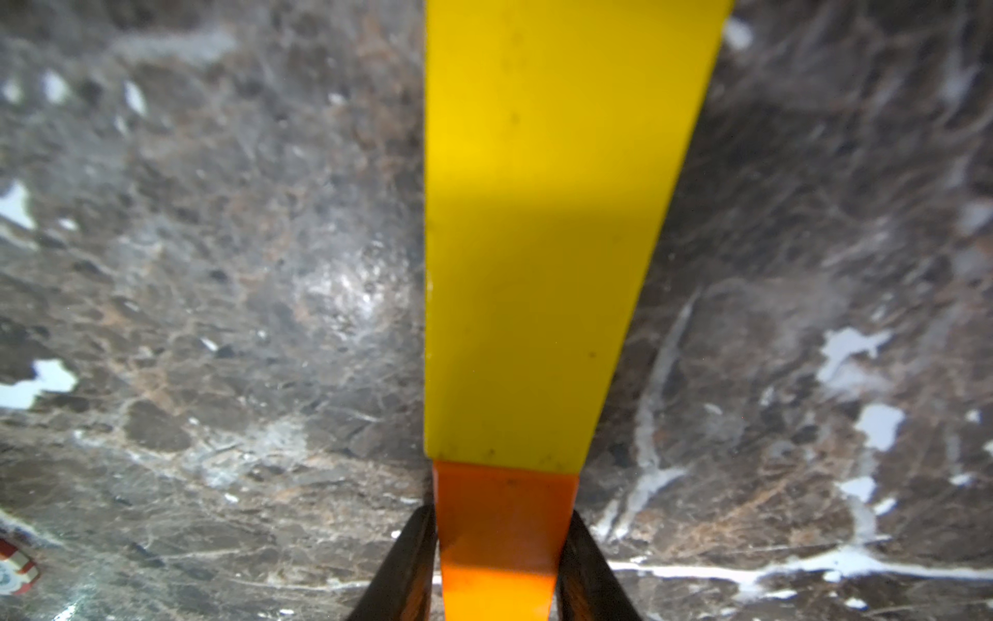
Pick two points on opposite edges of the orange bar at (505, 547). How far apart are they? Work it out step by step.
Physical size ≈ 2.7 cm
Edge pixels: (439, 540), (560, 553)
Size in the image = √((560 - 439)² + (553 - 540)²) = 122 px
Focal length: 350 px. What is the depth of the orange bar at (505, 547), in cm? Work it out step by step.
Depth = focal length · physical size / size in the image = 350 · 2.7 / 122 = 7.7 cm
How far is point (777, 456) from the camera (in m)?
0.081
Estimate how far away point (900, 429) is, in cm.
7.5
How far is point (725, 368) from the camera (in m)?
0.070
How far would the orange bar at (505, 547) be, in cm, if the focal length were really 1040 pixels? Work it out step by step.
Depth = focal length · physical size / size in the image = 1040 · 2.7 / 122 = 23.0 cm
